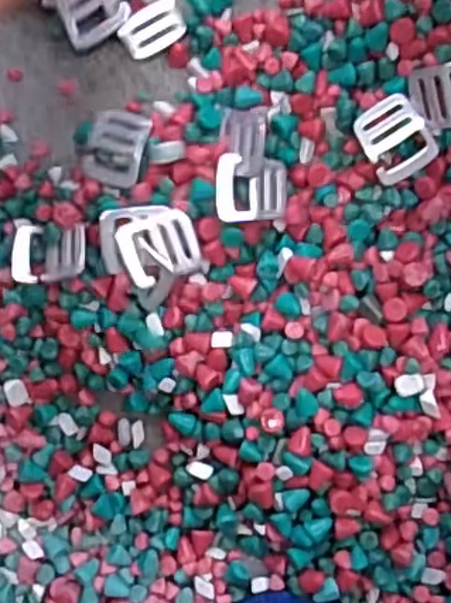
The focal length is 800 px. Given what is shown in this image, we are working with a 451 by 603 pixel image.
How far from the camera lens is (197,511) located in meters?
0.503

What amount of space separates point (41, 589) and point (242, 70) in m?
0.346

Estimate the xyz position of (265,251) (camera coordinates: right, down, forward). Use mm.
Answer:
(24, -30, 485)

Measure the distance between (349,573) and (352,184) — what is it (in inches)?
9.27

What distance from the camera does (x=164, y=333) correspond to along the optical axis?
48.0 centimetres

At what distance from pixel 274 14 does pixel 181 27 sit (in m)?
0.056

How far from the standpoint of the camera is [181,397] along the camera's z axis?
1.595ft

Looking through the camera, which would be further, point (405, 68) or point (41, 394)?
point (41, 394)

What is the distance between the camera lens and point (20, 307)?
496mm

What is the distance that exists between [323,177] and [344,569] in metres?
0.237

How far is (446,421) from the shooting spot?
47.0 centimetres

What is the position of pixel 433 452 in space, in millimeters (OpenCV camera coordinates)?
(124, 90, 476)

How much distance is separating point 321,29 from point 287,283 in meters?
0.151

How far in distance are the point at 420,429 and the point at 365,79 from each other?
8.12 inches

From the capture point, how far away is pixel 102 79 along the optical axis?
19.62 inches

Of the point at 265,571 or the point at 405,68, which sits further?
the point at 265,571

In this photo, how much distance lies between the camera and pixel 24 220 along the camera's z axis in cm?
49.6

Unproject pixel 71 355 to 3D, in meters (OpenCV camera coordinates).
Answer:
(-0.096, 0.034, 0.499)

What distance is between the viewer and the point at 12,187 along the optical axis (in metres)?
0.497

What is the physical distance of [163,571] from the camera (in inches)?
19.81
